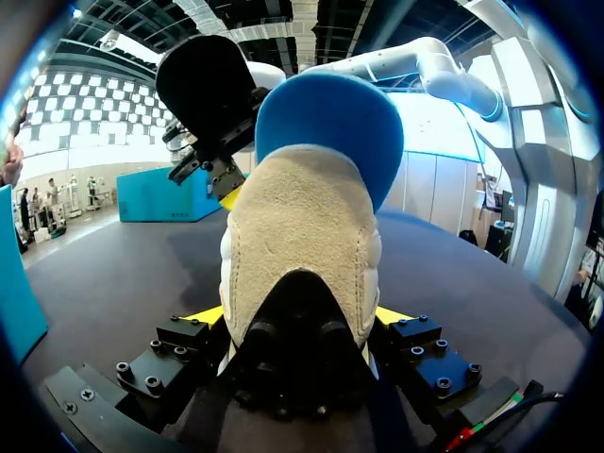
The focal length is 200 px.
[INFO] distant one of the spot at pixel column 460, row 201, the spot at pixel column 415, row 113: The spot at pixel column 460, row 201
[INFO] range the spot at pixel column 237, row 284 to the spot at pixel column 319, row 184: 5 cm
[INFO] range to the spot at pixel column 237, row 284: 8 cm
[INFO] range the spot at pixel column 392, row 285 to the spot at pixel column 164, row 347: 21 cm
